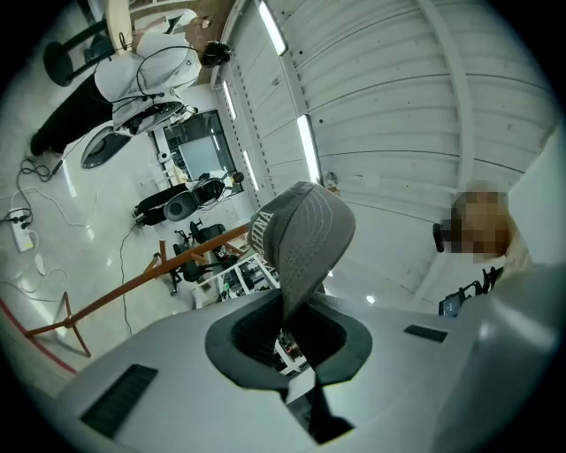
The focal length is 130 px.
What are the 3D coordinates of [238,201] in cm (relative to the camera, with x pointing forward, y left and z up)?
(538.7, 181.2, 104.4)

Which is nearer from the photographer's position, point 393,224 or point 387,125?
point 387,125

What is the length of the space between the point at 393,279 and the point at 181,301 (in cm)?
340.3

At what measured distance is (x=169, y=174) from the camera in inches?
125.61

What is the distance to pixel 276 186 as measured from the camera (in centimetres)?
368.6

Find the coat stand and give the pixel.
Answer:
[133,283]

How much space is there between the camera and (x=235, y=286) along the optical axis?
2309 millimetres

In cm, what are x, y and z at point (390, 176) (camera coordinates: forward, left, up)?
(124.3, -125.0, 57.4)

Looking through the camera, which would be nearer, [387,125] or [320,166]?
[387,125]

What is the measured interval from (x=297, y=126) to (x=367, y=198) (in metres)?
1.673

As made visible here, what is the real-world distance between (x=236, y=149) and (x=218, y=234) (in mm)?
3464

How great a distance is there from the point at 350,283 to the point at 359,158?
8.677 ft

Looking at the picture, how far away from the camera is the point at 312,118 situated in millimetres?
1675

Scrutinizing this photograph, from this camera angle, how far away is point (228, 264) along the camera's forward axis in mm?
5132

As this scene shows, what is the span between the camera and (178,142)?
12.333 ft

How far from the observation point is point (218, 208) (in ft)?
15.564

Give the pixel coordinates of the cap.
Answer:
(305, 231)

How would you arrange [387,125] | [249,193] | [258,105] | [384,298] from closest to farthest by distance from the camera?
[387,125], [384,298], [258,105], [249,193]

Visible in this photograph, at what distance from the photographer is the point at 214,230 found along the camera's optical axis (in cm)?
352.5
